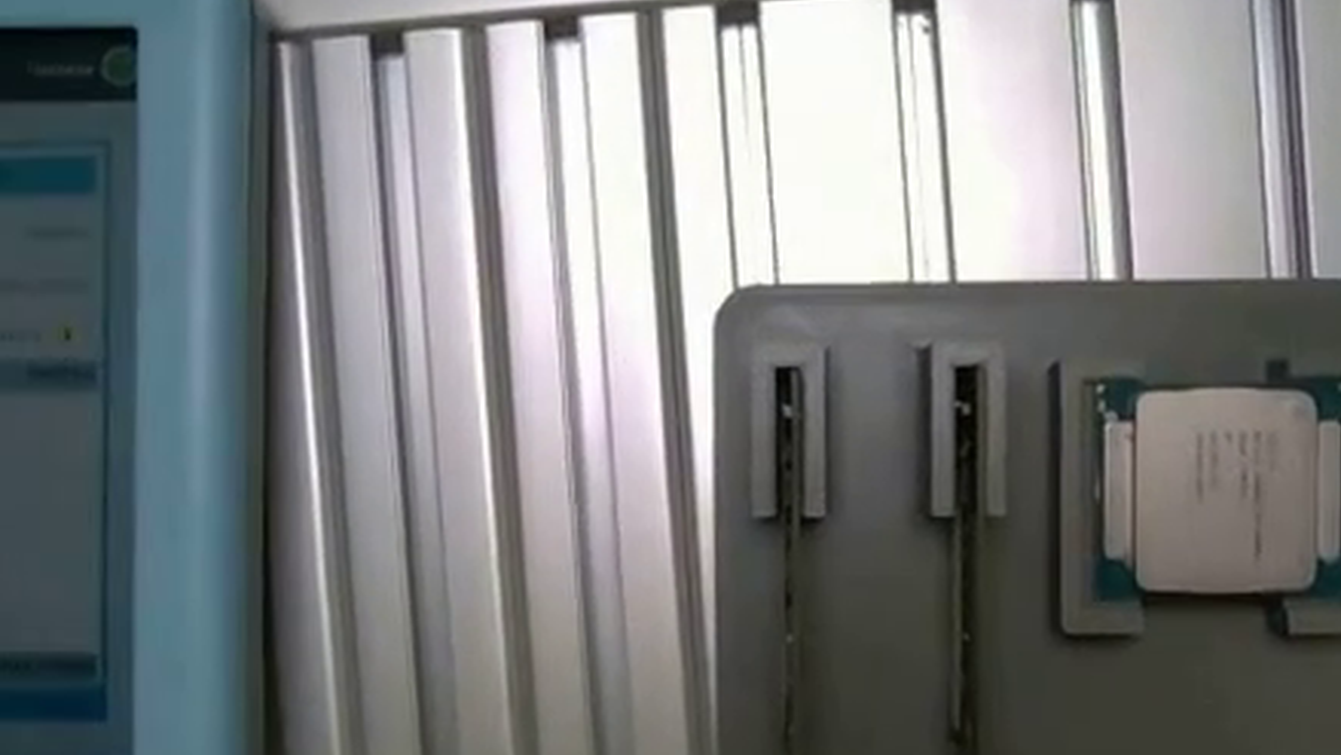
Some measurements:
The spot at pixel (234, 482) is 3.1 centimetres above the work surface.
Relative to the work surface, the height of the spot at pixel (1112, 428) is 2.1 centimetres.
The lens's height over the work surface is 27.2 centimetres.
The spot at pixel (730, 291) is 0.0 centimetres above the work surface.
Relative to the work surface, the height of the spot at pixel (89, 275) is 3.2 centimetres.
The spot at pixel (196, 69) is 3.3 centimetres above the work surface.
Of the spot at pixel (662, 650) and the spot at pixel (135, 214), the spot at pixel (662, 650) is lower.
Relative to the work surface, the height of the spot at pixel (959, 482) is 2.7 centimetres.
